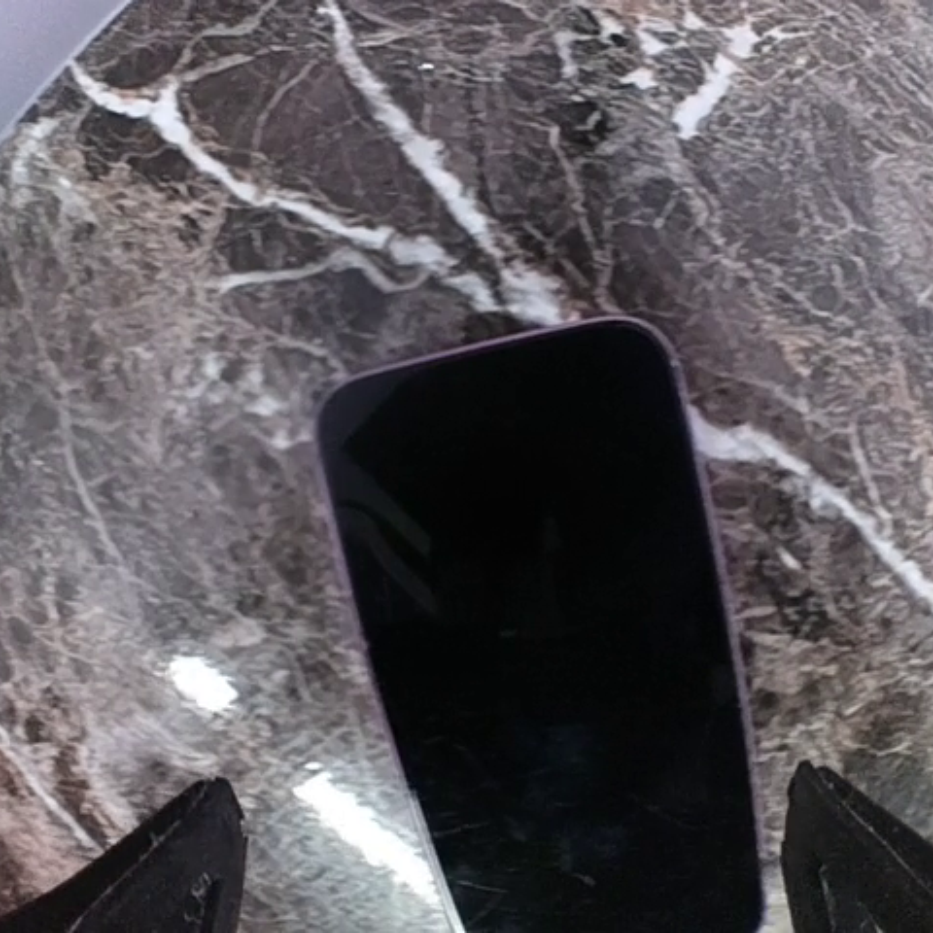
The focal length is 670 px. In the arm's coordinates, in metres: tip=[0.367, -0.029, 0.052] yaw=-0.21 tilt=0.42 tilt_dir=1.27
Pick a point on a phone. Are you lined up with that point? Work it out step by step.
Phone: pixel (518, 490)
Going straight down, the gripper lands at: (505, 734)
Gap right in the image ≈ 0.002 m
Gap up in the image ≈ 0.051 m
Image right, in the arm's axes = (cos(yaw), sin(yaw)) = (cos(-0.21), sin(-0.21)) = (0.978, -0.208)
Image up, in the arm's axes = (-sin(yaw), cos(yaw)) = (0.208, 0.978)
Move = gap right × image right + gap up × image up = 0.002 × (0.978, -0.208) + 0.051 × (0.208, 0.978) = (0.013, 0.049) m
Goal = tip + move = (0.367, -0.029) + (0.013, 0.049) = (0.380, 0.020) m
Distance to move = √(0.013² + 0.049²) = 0.051 m
Lined up (within 0.02 m)? 0.051 ≥ 0.02, so no
